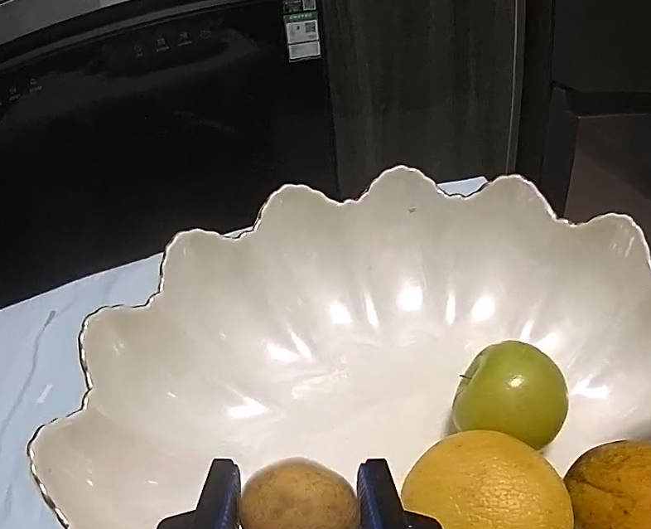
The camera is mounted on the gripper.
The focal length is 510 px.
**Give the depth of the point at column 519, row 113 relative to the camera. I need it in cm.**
79.6 cm.

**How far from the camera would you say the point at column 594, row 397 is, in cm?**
21.5 cm.

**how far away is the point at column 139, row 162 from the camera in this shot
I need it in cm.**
62.5 cm.

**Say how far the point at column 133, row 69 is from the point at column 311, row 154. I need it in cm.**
27.3 cm.

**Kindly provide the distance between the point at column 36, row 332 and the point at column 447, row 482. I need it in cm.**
27.8 cm.

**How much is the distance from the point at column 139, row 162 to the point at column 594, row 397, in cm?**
58.7 cm.

